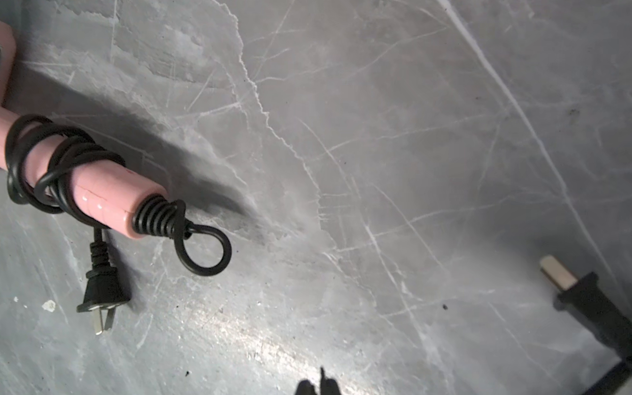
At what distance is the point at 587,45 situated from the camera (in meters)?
0.163

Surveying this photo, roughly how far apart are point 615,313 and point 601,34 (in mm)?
122

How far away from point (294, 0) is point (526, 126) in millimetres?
146

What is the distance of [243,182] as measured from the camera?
206 mm

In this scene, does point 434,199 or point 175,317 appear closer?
point 434,199

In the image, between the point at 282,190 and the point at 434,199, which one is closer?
the point at 434,199

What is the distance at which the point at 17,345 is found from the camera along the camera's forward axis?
25.2 cm

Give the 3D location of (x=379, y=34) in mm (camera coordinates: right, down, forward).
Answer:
(35, -85, 188)

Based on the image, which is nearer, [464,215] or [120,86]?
[464,215]

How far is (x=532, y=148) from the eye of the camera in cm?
16.7

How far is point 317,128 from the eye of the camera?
0.195 meters

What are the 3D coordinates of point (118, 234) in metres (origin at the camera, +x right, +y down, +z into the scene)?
(-0.143, 0.025, 0.230)

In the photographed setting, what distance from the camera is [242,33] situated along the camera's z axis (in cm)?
21.0

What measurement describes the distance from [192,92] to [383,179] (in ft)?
0.450

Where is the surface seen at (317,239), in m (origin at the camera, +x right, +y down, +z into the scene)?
(0.001, 0.024, 0.192)

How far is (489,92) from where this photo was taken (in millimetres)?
173

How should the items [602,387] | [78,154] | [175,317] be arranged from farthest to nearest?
[175,317] → [78,154] → [602,387]

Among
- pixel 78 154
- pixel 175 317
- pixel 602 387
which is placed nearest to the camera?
pixel 602 387

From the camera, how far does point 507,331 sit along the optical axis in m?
0.165

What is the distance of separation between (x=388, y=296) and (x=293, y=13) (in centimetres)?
16.6

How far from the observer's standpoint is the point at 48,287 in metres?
0.246

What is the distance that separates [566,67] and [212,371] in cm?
25.5

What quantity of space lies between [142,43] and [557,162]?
0.264 metres
